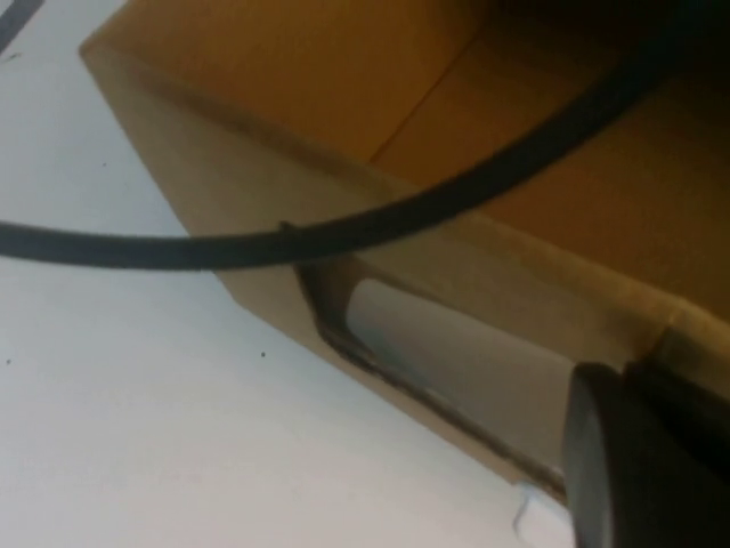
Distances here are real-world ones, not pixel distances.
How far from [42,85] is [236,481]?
39.1 centimetres

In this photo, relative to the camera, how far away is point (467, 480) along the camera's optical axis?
0.388 m

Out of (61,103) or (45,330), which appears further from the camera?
(61,103)

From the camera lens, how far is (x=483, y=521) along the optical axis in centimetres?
37.7

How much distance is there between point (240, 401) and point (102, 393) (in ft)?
0.301

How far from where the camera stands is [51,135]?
21.99 inches

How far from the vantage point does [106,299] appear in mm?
477

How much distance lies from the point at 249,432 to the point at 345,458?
62mm

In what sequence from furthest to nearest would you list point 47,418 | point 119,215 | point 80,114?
point 80,114
point 119,215
point 47,418

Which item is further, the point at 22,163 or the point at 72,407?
the point at 22,163

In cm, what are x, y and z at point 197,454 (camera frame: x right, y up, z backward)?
(-9.4, -10.0, -41.6)

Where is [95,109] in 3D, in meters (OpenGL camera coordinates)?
(-0.211, 0.147, -0.566)

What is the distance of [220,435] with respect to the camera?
0.420 metres

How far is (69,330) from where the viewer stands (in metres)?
0.469

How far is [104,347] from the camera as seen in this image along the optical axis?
0.460 m

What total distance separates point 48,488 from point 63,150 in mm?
268

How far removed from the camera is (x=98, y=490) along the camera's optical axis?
0.414 m
